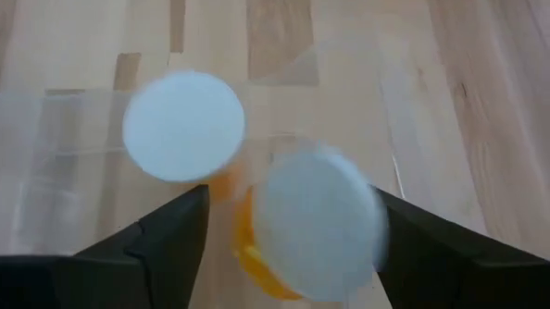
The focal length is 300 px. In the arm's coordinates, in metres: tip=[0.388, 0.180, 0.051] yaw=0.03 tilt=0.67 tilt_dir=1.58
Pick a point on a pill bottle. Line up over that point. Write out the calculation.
Pill bottle: at (314, 220)
Going straight down, the gripper lands at: (284, 195)
Error right in the image ≈ 0.007 m
Error up in the image ≈ -0.010 m
Image right, in the arm's axes = (cos(yaw), sin(yaw)) = (cos(0.03), sin(0.03)) = (1.000, 0.030)
Image up, in the arm's axes = (-sin(yaw), cos(yaw)) = (-0.030, 1.000)
Move = error right · image right + error up · image up = 0.007 · (1.000, 0.030) + (-0.010) · (-0.030, 1.000) = (0.007, -0.010) m
Goal = tip + move = (0.388, 0.180) + (0.007, -0.010) = (0.395, 0.170) m
Distance to move = √(0.007² + (-0.010)²) = 0.012 m
Lined up to begin with (within 0.02 m)? 0.012 < 0.02, so yes
